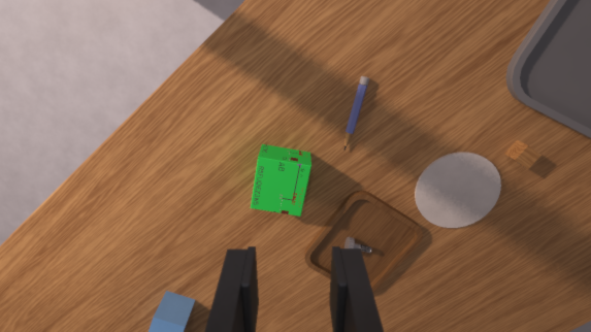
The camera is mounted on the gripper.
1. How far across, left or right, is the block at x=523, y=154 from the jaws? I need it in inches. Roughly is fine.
right by 10
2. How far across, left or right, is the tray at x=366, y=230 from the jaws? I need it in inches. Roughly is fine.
right by 4
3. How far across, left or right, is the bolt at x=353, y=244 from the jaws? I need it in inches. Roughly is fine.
right by 3
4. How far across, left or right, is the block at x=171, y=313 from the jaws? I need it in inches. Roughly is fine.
left by 6
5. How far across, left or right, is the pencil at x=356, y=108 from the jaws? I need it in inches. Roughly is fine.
right by 3
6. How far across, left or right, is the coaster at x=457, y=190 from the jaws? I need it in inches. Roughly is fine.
right by 8
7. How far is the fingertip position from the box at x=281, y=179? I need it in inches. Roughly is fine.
11
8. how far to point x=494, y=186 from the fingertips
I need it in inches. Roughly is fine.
16
